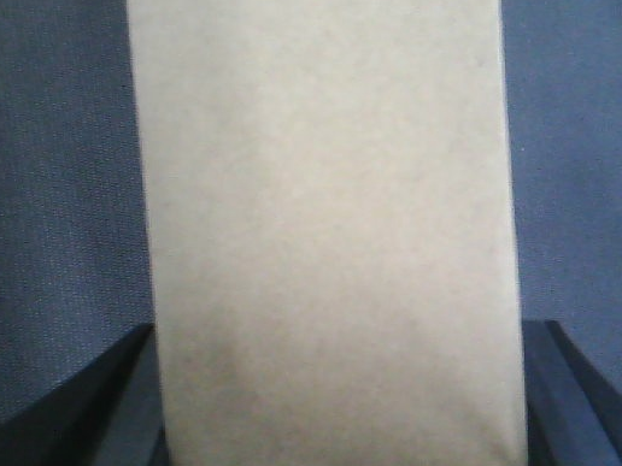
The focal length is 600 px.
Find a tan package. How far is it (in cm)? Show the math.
Position in the image: (318, 70)
Opposite edges: (150, 228), (511, 205)
Span in the image = √((511 − 150)² + (228 − 205)²) = 362 px
True span ≈ 4.7 cm
Distance = focal length × true span / span in the image = 600 × 4.7 / 362 = 7.8 cm
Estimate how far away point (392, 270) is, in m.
0.077
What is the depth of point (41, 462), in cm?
6.3
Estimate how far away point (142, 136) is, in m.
0.080
